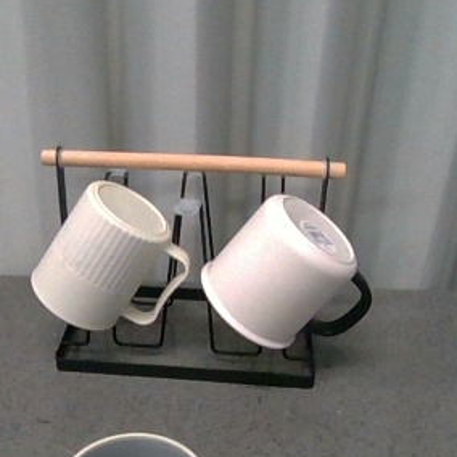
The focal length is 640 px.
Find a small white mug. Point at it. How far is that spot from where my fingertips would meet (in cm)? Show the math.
Where the fingertips would meet: at (218, 433), depth ≈ 10.0 cm
Small white mug: at (287, 261), depth ≈ 45.8 cm
Forward = object depth − fingertip depth = 45.8 − 10.0 = 35.8 cm
Right of the fingertips ≈ 7.7 cm
Down from the fingertips ≈ -4.3 cm
Total distance = √(forward² + right² + down²) = √(35.8² + 7.7² + (-4.3)²) = 36.9 cm
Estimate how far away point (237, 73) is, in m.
0.62
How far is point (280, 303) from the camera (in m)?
0.47
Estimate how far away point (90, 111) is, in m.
0.62
